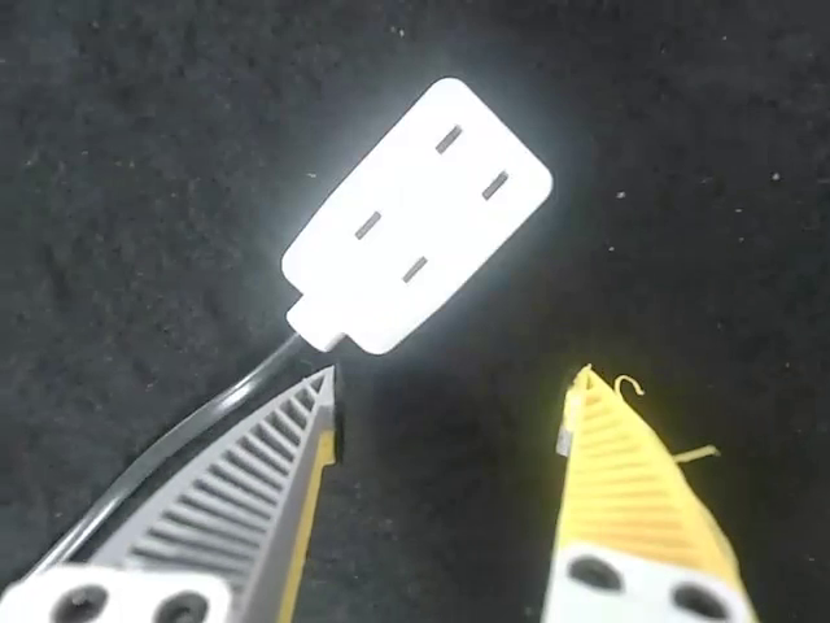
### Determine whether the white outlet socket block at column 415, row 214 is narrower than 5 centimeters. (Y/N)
Y

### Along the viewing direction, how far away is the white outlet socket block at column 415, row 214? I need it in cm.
11.9

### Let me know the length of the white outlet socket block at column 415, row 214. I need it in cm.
5.9

